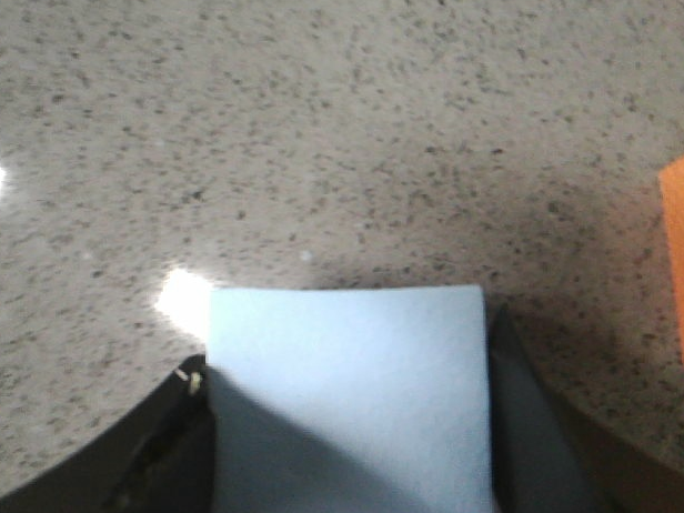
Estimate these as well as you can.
Query: Tell me how far into the scene the point at (x=570, y=460) sits, measured from the camera.
(1) 3.5 centimetres
(2) 7.4 centimetres
Result: (2)
Query: Say the depth of the point at (x=169, y=50).
(1) 5.8 centimetres
(2) 20.1 centimetres
(3) 37.4 centimetres
(4) 10.8 centimetres
Result: (2)
Query: What's the depth to the point at (x=464, y=338)?
(1) 11.1 centimetres
(2) 21.7 centimetres
Result: (1)
Query: Estimate the distance between the camera and the point at (x=657, y=343).
(1) 72.0 centimetres
(2) 7.9 centimetres
(3) 34.4 centimetres
(4) 16.5 centimetres
Result: (4)
